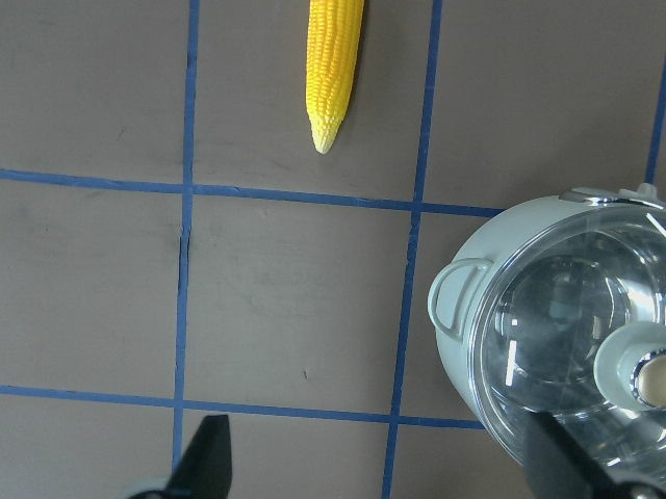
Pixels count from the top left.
To line the lid up with the gripper, the robot's other arm would have to move it in this image to the left.
Measured against the corn, the lid falls to the right in the image.
For the corn versus the lid in the camera frame, the vertical direction is up.
